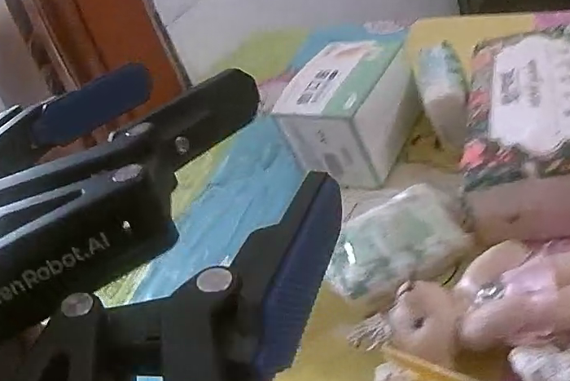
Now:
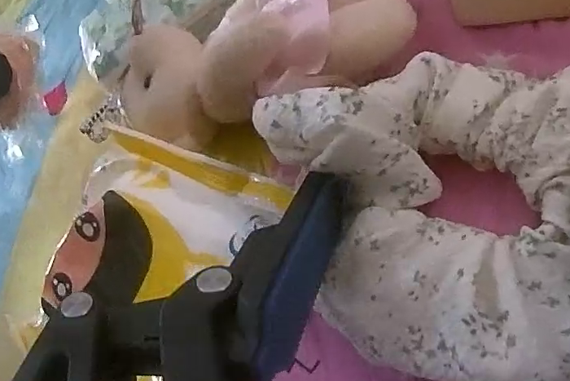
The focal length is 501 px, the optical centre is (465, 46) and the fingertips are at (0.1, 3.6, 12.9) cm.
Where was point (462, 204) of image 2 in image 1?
out of view
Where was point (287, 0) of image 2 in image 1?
[530, 285]
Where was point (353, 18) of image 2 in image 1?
out of view
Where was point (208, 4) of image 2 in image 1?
[445, 257]
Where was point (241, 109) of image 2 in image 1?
[490, 348]
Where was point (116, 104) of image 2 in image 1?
[383, 330]
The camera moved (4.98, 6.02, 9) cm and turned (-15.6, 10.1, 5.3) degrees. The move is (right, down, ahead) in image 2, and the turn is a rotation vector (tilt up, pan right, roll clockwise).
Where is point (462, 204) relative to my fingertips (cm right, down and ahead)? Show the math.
Same point in image 1: out of view, so can't triangulate
Depth by eye ≈ 12.5 cm
Right of the camera ≈ -0.1 cm
Down from the camera ≈ 4.1 cm
Offset = (right, down, depth) - fingertips = (-0.1, 4.1, 12.5) - (0.1, 3.6, 12.9) = (-0.2, 0.5, -0.4) cm
Would the fingertips close on that exact spot? yes
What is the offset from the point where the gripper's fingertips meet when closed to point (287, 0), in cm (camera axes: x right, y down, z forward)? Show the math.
Same point in image 1: (530, 285)
Lens distortion: too large to triangulate
Depth by eye ≈ 13.8 cm
Right of the camera ≈ -5.1 cm
Down from the camera ≈ -1.3 cm
Offset = (right, down, depth) - fingertips = (-5.1, -1.3, 13.8) - (0.1, 3.6, 12.9) = (-5.2, -4.9, 0.9) cm
Would the fingertips close on that exact spot? no
